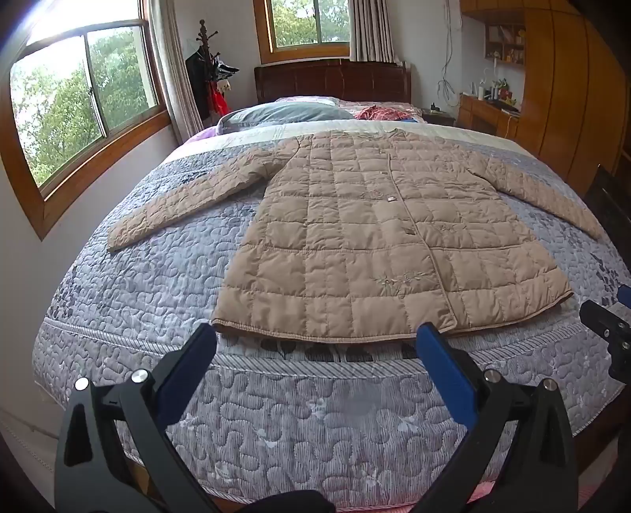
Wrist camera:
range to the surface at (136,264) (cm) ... 33.5
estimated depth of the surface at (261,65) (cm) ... 208.3
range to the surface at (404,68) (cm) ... 196.6
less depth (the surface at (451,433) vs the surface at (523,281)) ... surface at (451,433)
